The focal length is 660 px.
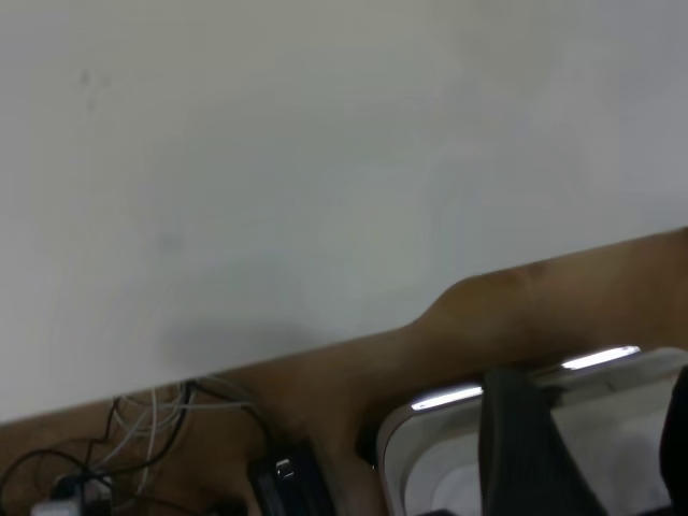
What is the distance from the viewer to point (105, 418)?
550 millimetres

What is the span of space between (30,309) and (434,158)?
0.310 meters

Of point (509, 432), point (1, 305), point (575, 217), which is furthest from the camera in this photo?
point (575, 217)

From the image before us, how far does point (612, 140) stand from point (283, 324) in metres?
0.287

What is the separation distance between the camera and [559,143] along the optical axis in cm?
50.6

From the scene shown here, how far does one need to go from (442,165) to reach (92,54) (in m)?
0.267

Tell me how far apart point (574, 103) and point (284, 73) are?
8.75 inches

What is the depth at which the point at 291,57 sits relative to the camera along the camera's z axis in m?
0.493

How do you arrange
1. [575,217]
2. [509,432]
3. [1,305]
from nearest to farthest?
[509,432], [1,305], [575,217]

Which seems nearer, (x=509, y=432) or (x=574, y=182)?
(x=509, y=432)

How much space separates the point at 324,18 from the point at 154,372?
11.37 inches

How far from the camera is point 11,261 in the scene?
1.534 ft

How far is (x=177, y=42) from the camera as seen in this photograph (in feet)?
1.597

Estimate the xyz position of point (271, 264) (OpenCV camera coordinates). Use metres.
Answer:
(-0.059, -0.001, 0.482)

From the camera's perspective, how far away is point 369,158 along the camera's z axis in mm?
493

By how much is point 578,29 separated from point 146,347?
40.3 centimetres

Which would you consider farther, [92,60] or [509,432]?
[92,60]

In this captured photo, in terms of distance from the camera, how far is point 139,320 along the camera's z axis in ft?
1.549

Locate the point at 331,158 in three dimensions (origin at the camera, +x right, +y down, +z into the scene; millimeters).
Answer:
(-15, -80, 491)

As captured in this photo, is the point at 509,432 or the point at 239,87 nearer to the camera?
the point at 509,432

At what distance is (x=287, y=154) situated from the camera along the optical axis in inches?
19.22

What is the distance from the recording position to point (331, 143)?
491 mm

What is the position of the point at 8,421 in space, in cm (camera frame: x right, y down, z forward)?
(-23.8, 10.8, 46.1)
